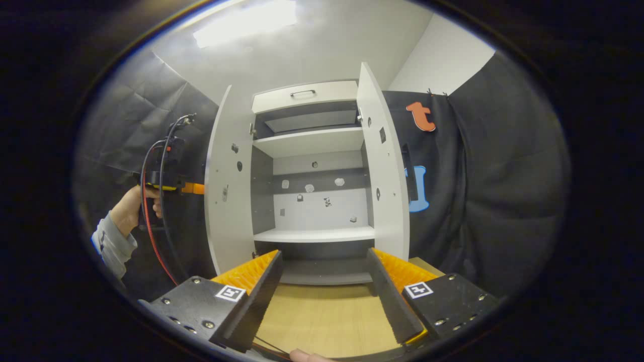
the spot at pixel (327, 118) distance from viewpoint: 74 cm
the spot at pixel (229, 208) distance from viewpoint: 43 cm
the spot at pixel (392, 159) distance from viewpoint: 31 cm
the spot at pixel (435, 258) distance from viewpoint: 77 cm
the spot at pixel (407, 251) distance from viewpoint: 27 cm
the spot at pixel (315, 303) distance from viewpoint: 47 cm
